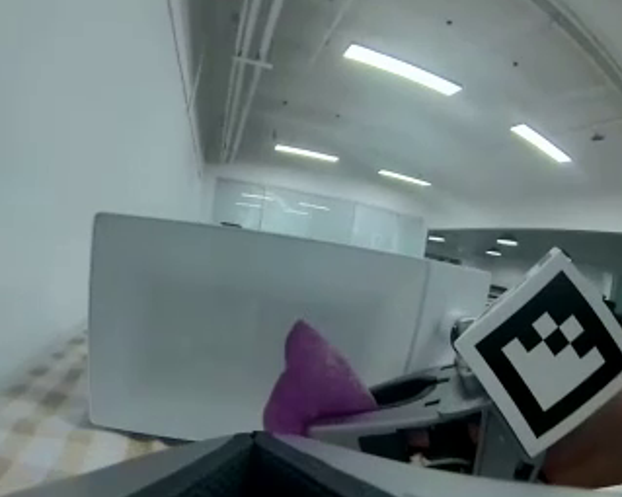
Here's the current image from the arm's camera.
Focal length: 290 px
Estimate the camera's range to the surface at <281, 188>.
about 547.3 cm
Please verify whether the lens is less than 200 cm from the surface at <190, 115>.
no
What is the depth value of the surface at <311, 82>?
about 429.3 cm
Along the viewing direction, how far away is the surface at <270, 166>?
about 540.0 cm
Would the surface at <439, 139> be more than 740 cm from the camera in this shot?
no
